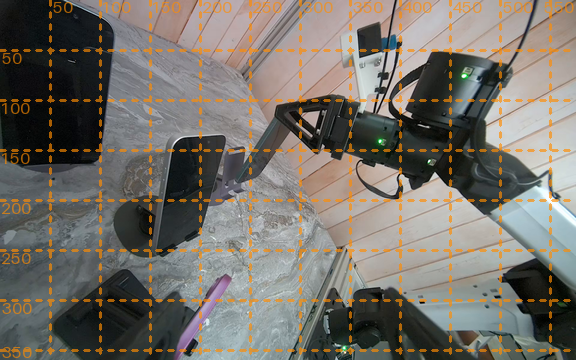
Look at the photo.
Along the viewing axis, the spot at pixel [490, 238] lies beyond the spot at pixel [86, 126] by 0.352 m.
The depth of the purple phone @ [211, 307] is 0.148 m.
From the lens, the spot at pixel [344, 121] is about 0.233 m away.
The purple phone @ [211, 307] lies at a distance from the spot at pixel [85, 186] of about 0.228 m.
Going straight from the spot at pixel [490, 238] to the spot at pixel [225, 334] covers 0.714 m.
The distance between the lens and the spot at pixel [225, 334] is 0.294 m.
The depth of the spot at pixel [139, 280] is 0.246 m.
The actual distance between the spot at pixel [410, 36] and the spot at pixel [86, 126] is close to 0.717 m.
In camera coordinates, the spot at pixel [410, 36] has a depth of 0.544 m.
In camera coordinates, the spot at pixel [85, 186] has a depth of 0.246 m.
